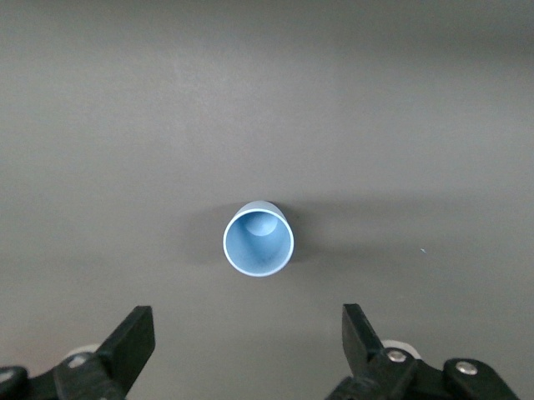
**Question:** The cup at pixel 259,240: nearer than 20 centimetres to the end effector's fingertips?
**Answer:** Nope

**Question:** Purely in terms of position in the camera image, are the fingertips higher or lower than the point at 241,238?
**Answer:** Lower

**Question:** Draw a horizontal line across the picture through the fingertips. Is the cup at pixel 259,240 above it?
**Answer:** Yep

